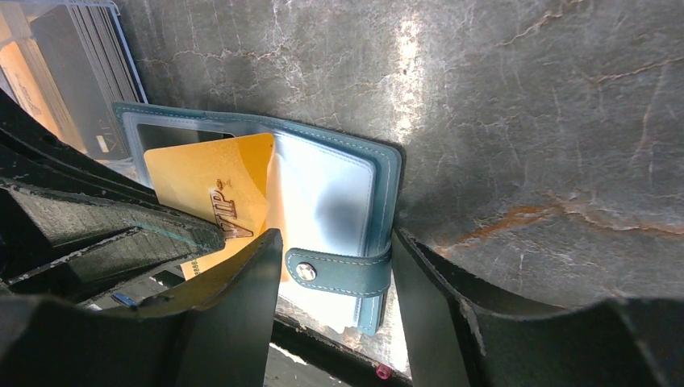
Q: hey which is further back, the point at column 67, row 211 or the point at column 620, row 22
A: The point at column 67, row 211.
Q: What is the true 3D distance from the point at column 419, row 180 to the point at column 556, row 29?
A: I get 0.064m.
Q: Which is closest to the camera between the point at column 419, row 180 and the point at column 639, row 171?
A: The closer one is the point at column 639, row 171.
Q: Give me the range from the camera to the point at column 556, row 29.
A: Somewhere near 0.095m.
